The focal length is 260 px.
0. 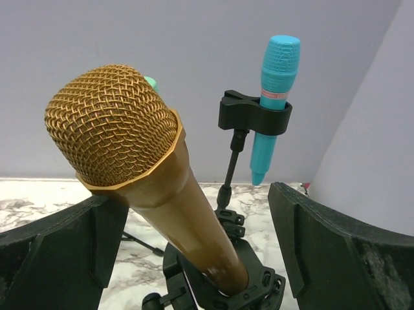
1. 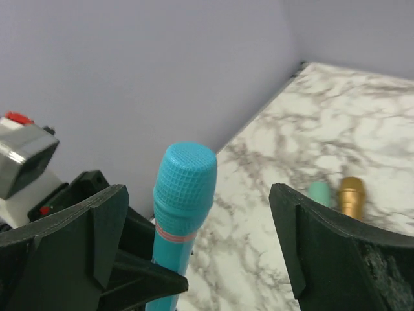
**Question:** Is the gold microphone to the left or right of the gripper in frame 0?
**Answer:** Left

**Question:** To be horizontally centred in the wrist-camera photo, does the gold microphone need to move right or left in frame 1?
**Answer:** Left

